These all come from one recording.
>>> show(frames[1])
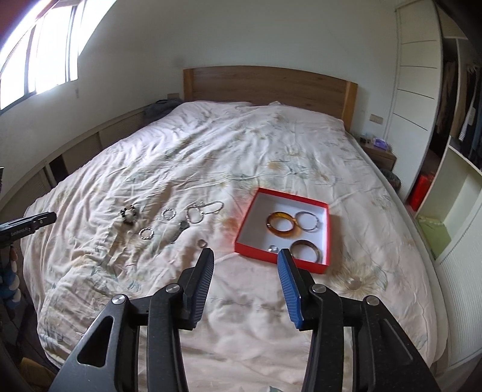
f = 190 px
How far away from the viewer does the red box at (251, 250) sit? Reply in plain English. 37.7 centimeters, roughly.
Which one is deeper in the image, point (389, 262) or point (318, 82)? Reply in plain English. Point (318, 82) is further away.
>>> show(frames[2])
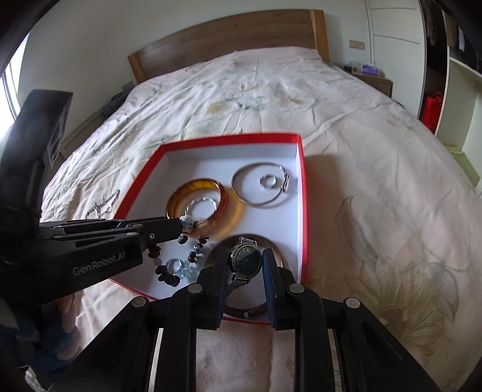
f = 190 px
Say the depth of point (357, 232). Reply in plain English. Maybe 15.1 centimeters.
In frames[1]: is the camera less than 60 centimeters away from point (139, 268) yep
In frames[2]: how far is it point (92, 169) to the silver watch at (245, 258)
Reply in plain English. Approximately 47.4 centimeters.
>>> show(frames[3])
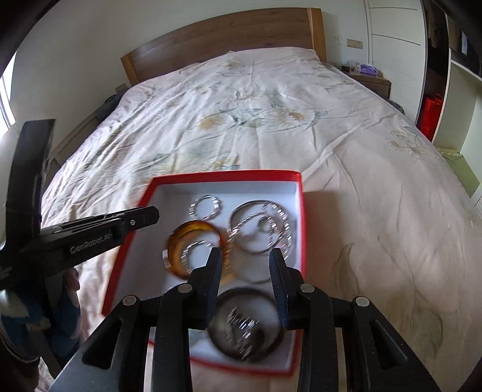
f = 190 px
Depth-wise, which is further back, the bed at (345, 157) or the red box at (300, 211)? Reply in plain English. The bed.
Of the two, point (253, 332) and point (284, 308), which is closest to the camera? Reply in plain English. Closer: point (284, 308)
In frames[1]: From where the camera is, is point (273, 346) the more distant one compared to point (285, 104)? nope
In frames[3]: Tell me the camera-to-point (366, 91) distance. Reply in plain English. 45.1 centimeters.
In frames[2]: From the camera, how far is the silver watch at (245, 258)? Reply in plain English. Depth: 11.3 centimeters.
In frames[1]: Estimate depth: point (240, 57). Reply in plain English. It's roughly 146.8 centimeters from the lens.
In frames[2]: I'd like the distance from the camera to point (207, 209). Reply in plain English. It's about 20.8 centimeters away.
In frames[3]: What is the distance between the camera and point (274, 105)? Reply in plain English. Roughly 41.7 centimeters from the viewpoint.
